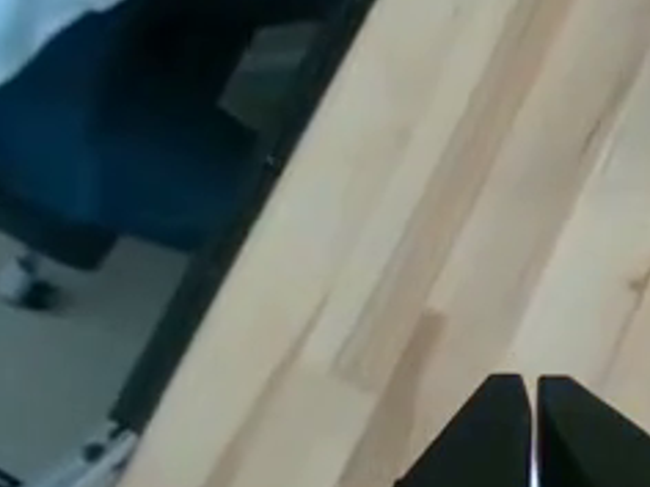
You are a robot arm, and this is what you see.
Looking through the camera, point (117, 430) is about 17.7 inches away.
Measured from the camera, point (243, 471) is 16.6 inches away.
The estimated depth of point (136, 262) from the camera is 50.7 inches.
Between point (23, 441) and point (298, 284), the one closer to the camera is point (298, 284).
